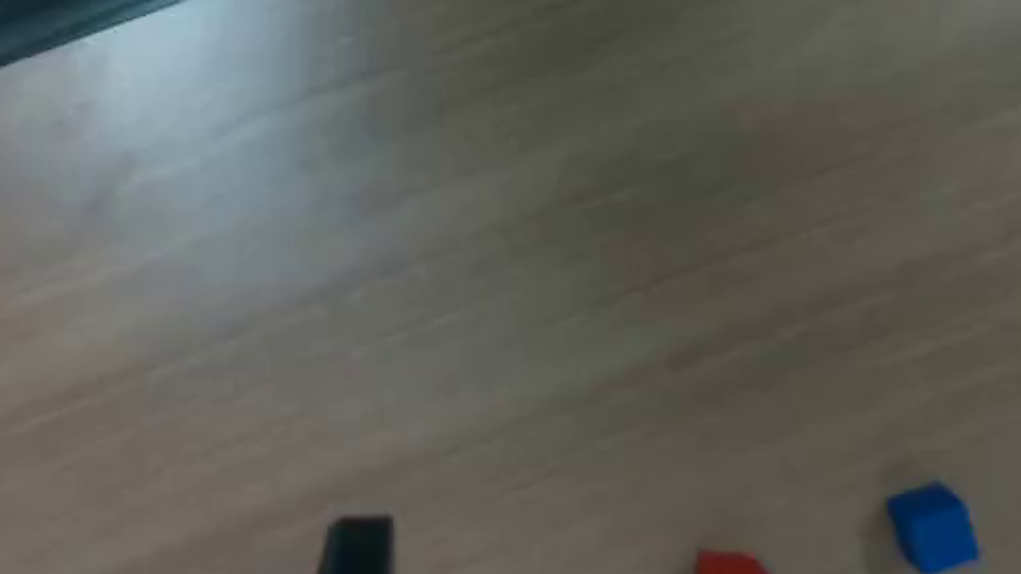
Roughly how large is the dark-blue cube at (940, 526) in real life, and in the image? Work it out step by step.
Physical span ≈ 3.0 cm
Endpoints: (898, 540), (968, 517)
Span in the image = √((968 - 898)² + (540 - 517)²) = 74 px
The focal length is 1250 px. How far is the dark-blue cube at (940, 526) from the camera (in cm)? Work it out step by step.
Distance from the camera = focal length · physical span / span in the image = 1250 · 3.0 / 74 = 50.7 cm
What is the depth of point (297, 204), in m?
0.528
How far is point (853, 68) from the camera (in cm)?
54.0
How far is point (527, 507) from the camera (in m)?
0.537
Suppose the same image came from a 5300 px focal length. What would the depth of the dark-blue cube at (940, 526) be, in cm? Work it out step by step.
Distance from the camera = focal length · physical span / span in the image = 5300 · 3.0 / 74 = 214.9 cm
